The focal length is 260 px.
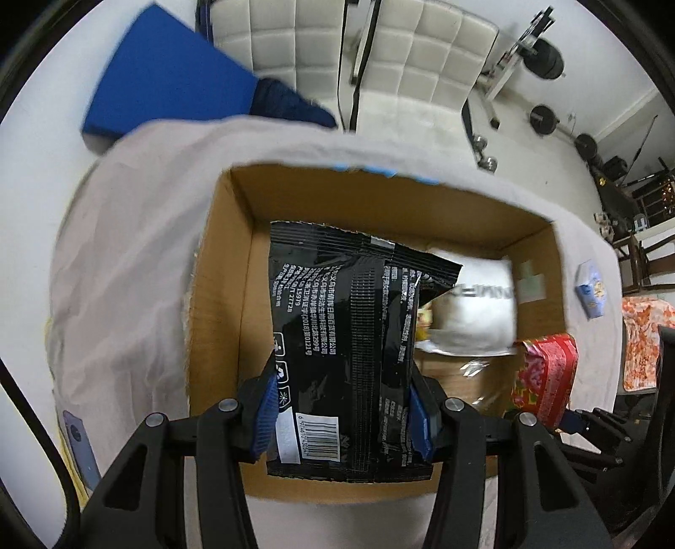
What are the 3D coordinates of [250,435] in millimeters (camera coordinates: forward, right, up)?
(64, -27, -44)

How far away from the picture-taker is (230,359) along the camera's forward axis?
0.223m

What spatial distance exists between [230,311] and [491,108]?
2.106m

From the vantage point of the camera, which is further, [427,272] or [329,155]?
[329,155]

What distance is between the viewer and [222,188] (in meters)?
0.175

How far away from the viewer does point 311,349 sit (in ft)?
0.292

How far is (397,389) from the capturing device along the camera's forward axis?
0.089 meters

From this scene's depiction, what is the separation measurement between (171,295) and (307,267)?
0.236 m

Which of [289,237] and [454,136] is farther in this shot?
[454,136]

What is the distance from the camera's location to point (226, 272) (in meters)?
0.208

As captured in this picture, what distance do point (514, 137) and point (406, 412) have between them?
6.917ft

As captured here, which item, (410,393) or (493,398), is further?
(493,398)

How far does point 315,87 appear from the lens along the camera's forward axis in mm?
630

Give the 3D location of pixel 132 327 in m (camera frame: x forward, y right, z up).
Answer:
(0.225, -0.243, -0.048)

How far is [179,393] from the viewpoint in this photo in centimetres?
23.0

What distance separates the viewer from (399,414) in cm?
8.9

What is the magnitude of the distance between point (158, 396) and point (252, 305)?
0.535ft

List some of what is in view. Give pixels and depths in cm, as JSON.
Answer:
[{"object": "open cardboard box", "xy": [220, 296], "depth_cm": 19.6}, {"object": "black snack bag", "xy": [350, 351], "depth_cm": 8.9}]
